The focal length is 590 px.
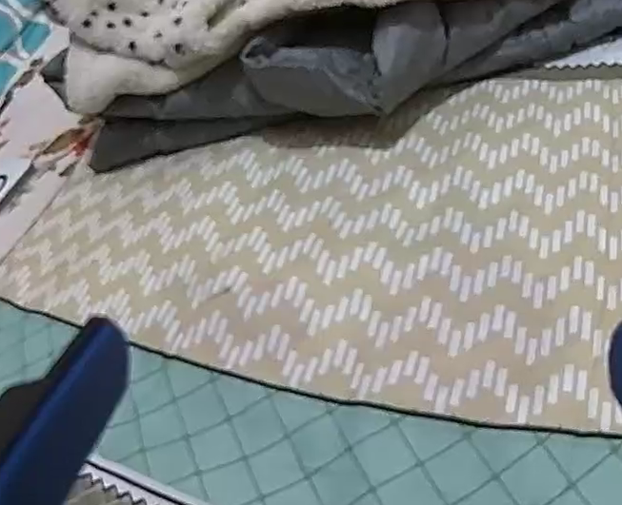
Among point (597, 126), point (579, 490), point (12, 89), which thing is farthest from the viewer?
point (12, 89)

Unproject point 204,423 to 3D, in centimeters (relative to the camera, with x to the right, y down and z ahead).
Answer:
(-6.0, 9.6, 31.7)

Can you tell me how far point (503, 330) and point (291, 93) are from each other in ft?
0.75

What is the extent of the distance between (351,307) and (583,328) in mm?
130

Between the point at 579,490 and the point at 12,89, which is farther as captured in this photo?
the point at 12,89

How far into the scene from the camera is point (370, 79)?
1.301 ft

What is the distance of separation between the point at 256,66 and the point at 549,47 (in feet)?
0.75

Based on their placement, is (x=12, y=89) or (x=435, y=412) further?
(x=12, y=89)

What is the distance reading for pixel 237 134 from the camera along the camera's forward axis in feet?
1.61

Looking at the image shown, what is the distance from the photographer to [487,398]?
27.6 cm

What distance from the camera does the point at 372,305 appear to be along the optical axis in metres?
0.34

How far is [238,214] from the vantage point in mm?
424

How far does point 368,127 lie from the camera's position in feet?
1.46

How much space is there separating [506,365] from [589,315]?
2.05 inches

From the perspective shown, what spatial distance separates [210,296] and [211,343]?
1.52 inches

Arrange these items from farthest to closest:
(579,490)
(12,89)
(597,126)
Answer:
1. (12,89)
2. (597,126)
3. (579,490)

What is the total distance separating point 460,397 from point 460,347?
0.03 meters

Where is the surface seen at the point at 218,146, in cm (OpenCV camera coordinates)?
(-7.8, -8.7, 48.8)

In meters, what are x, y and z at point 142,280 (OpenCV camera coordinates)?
(-0.120, 0.021, 0.410)

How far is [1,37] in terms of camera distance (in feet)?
2.57

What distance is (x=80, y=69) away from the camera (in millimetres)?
466

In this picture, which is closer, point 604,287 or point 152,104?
point 604,287

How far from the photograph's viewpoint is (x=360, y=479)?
0.887ft
